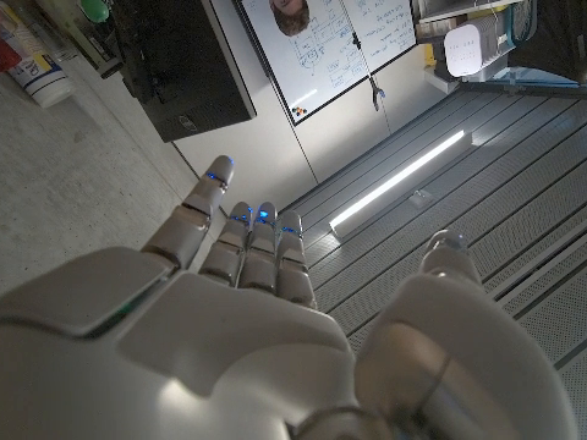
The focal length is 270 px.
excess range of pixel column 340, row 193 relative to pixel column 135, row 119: 2.3 ft
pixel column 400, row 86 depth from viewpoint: 8.1 ft
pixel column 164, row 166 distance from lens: 5.4 ft
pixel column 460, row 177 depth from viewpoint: 6.0 ft
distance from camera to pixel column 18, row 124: 2.4 ft
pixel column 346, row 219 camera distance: 6.4 ft
